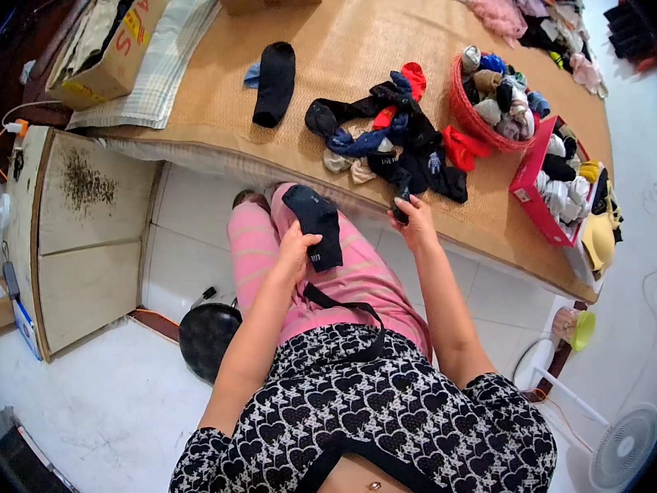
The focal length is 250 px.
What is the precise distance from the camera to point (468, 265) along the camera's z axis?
1011 mm

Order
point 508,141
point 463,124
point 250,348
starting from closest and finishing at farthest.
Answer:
point 250,348
point 508,141
point 463,124

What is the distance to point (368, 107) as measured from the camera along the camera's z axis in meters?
0.504

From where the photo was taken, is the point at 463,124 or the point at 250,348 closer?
the point at 250,348

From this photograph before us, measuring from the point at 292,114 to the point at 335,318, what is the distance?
44.3 cm

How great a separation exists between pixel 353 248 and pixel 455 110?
1.465 feet

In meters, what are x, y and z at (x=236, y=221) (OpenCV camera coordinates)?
(-0.211, -0.058, 0.551)

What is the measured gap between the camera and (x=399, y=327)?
433 mm

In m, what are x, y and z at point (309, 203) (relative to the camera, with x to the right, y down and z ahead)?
(-0.037, -0.083, 0.484)

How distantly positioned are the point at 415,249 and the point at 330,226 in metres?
0.165

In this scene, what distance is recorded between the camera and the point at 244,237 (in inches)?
21.39

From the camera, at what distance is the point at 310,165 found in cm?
52.8

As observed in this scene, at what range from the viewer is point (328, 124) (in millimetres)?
496

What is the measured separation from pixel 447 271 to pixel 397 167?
0.790 feet

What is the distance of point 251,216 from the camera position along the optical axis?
55.2 cm

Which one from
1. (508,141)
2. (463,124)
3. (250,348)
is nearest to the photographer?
(250,348)

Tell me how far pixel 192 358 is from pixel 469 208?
969mm

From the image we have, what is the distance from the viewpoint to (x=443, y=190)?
0.526 m

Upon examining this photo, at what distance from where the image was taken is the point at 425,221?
44.2 cm

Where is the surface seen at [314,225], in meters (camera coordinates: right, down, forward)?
(-0.026, -0.039, 0.476)

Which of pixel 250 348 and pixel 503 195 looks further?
pixel 503 195

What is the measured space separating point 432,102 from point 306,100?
0.313 metres
